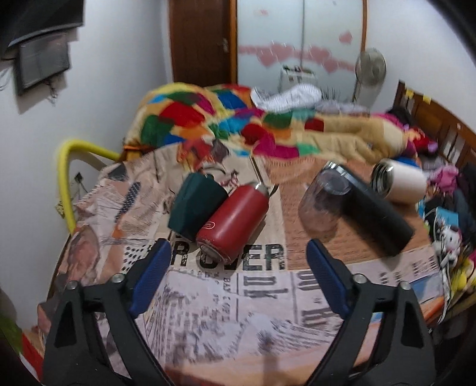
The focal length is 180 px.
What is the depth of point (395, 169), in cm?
25.4
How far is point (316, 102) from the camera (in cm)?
73.6
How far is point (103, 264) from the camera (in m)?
0.275
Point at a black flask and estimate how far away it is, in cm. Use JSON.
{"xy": [372, 211], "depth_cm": 23.5}
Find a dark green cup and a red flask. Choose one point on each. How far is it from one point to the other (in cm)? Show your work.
Dark green cup: pixel (196, 205), depth ≈ 24.5 cm
Red flask: pixel (235, 220), depth ≈ 23.3 cm
Difference in the image plane ≈ 5.6 cm
Depth difference = 24.5 − 23.3 = 1.2 cm
Distance = √(difference in the image plane² + depth difference²) = √(5.6² + 1.2²) = 5.7 cm
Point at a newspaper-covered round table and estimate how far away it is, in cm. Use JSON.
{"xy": [238, 315], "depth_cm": 19.2}
